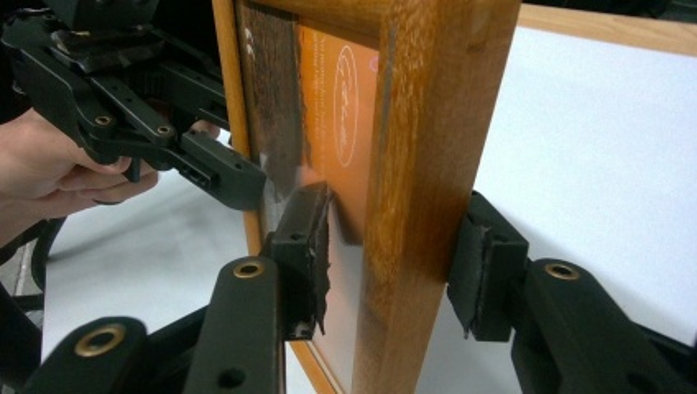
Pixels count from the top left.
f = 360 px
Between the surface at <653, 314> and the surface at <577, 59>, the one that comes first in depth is the surface at <653, 314>.
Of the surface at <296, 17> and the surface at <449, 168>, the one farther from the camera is the surface at <296, 17>.
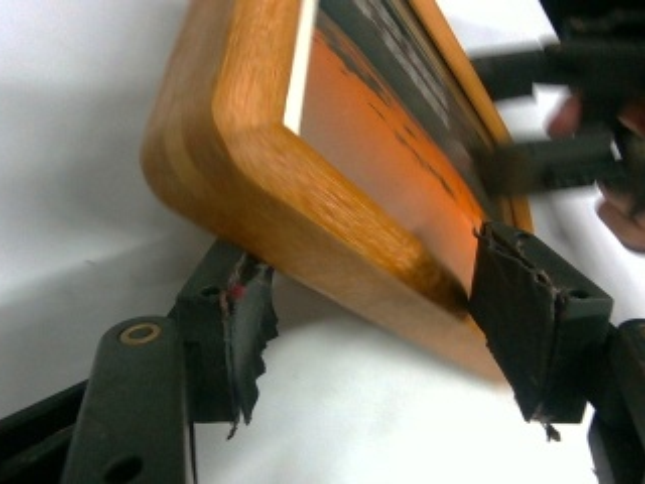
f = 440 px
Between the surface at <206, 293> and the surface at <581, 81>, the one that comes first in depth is the surface at <206, 293>.
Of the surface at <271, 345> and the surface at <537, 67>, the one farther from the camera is the surface at <537, 67>.
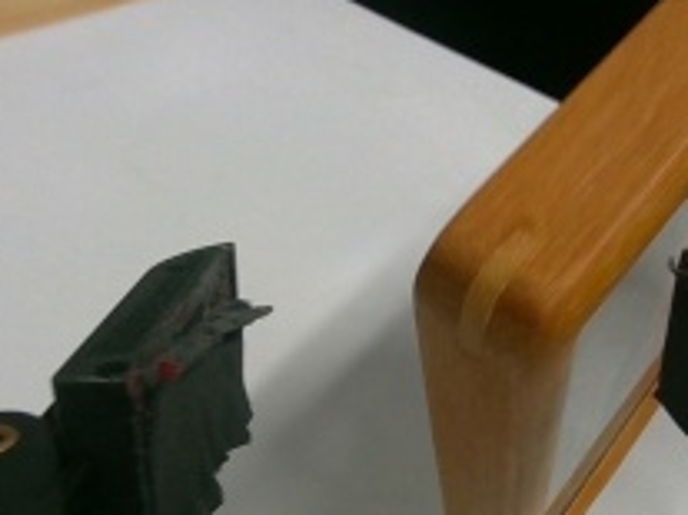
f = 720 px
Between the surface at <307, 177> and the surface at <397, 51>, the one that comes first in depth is the surface at <307, 177>.
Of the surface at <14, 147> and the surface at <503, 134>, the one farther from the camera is the surface at <503, 134>.
